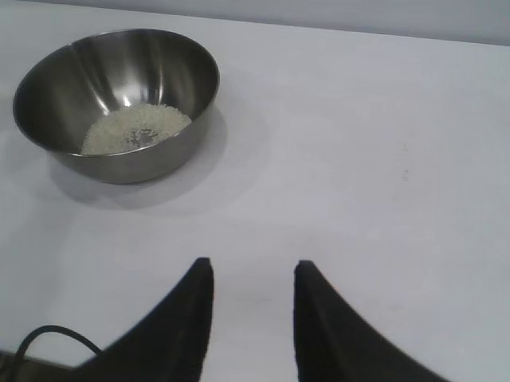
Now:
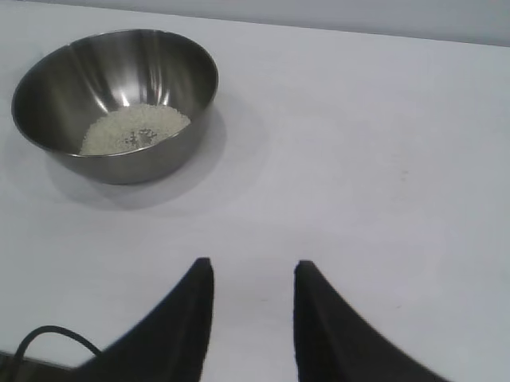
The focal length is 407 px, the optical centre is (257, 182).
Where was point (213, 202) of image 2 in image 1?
[213, 202]
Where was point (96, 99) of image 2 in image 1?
[98, 98]
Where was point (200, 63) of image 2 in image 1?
[201, 62]
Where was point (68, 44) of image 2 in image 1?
[70, 44]
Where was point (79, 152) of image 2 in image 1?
[80, 152]
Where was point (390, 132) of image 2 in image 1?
[392, 132]
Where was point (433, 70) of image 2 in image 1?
[435, 69]
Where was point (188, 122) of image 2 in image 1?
[189, 121]
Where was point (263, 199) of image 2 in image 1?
[264, 199]
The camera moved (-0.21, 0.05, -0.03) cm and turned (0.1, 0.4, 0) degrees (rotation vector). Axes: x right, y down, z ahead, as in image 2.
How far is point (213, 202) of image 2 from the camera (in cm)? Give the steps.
Same point in image 1: (213, 202)
Lens distortion: small
Without the rotation = (213, 202) rotated by (-0.1, -0.4, 0) degrees = (210, 203)
Shift in x = 210 - 213 = -3 px, too small to triangulate
Depth by eye ≈ 41.8 cm
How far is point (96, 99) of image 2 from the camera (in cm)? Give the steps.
Same point in image 1: (98, 98)
Lens distortion: small
Without the rotation = (98, 98) rotated by (-0.1, -0.4, 0) degrees = (95, 99)
Shift in x = 95 - 96 = -1 px, too small to triangulate
Depth by eye ≈ 49.4 cm
